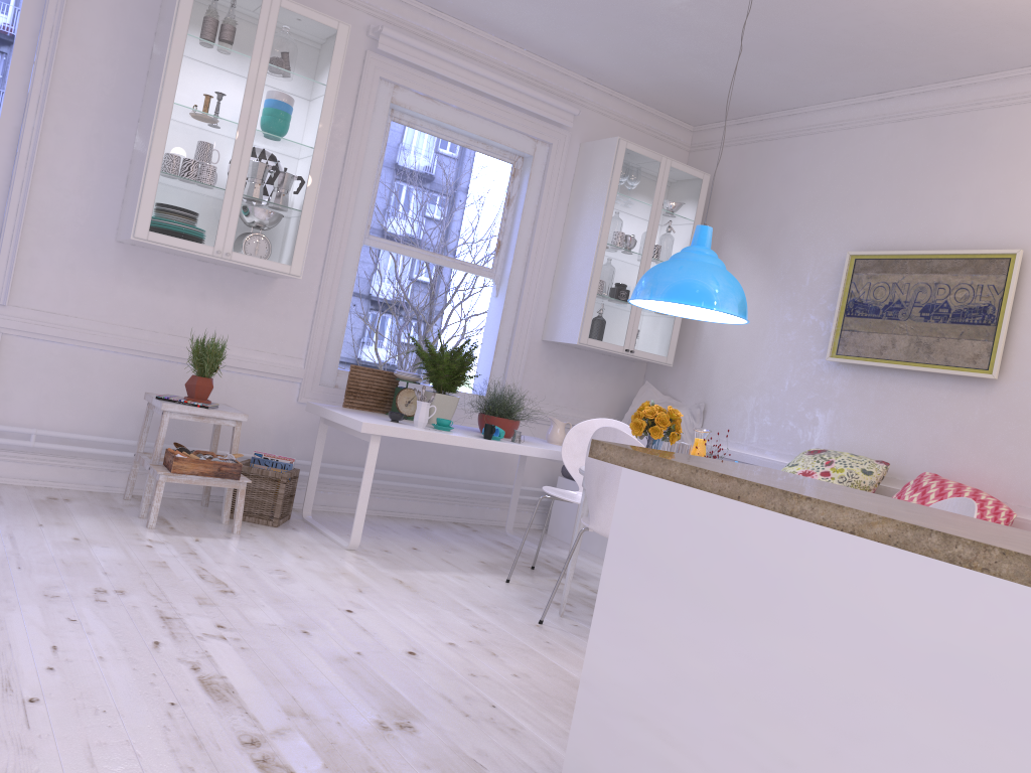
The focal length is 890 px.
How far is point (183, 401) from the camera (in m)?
4.23
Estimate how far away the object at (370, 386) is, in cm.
490.4
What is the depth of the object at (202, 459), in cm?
407.4
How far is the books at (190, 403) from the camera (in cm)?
423.1
